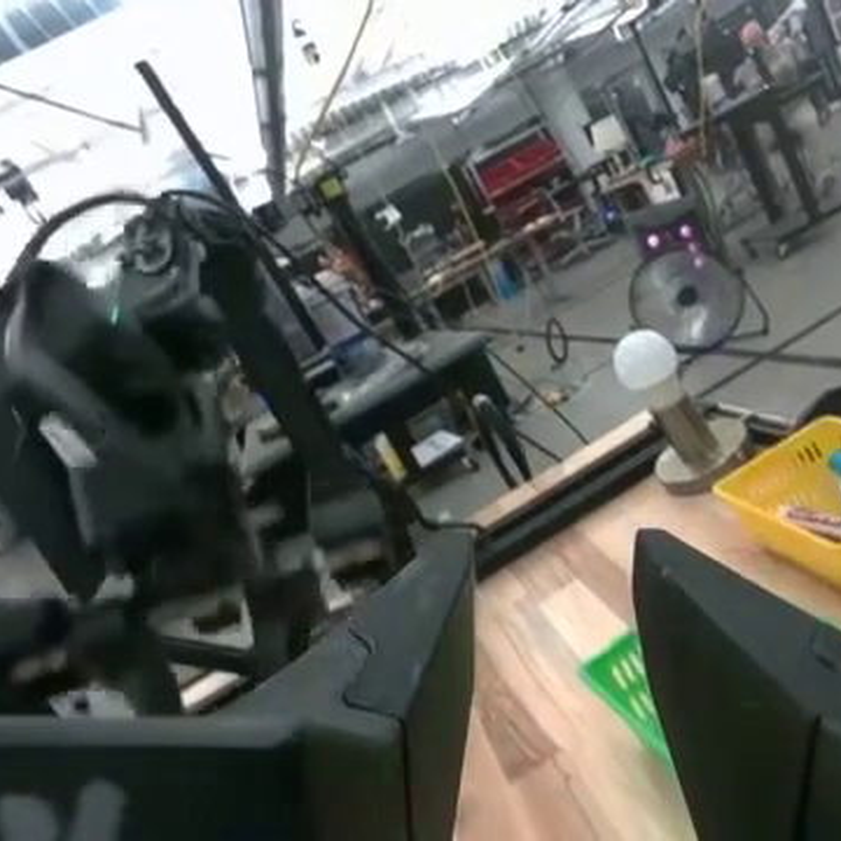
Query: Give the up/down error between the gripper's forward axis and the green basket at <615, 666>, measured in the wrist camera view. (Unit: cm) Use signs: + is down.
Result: 24.7
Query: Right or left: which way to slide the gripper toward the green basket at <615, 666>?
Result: right
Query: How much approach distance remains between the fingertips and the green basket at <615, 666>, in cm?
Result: 28.6
